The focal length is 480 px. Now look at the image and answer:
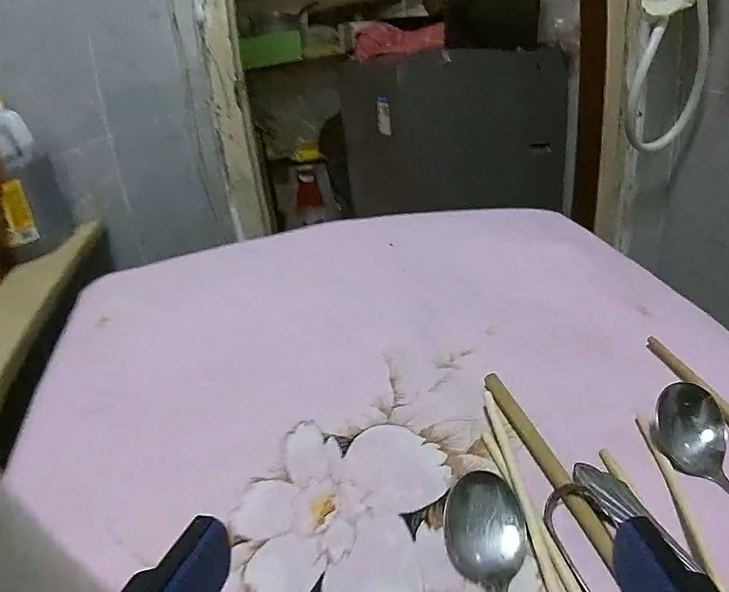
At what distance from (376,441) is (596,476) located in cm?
10.2

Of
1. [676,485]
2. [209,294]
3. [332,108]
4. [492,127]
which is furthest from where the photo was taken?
[332,108]

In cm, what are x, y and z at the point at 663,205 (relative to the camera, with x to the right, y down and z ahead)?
(62.7, -22.4, 87.6)

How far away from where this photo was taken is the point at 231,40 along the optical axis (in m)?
0.630

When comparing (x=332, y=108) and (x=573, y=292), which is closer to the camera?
(x=573, y=292)

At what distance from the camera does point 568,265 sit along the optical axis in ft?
1.136

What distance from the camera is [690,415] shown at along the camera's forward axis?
177 millimetres

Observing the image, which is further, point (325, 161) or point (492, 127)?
point (325, 161)

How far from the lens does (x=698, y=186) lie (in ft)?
2.518

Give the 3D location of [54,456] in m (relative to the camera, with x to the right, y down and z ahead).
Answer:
(-0.191, 0.085, 0.234)

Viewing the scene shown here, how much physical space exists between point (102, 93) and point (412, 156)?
74.6cm

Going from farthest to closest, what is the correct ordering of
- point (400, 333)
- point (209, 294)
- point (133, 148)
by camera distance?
point (133, 148) → point (209, 294) → point (400, 333)

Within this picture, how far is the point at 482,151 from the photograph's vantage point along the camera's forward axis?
1178 mm

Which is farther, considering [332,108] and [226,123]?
[332,108]

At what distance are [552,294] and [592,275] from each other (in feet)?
0.153

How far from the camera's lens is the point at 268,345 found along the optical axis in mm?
292

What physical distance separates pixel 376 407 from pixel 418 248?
0.177m

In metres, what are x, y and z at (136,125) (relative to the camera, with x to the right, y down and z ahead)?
(-0.340, -0.268, 0.631)

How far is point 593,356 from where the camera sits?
0.252 meters

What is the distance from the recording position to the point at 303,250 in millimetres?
398

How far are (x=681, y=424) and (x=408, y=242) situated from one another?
0.259m

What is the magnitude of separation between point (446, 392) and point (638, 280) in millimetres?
194

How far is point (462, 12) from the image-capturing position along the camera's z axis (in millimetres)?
1360
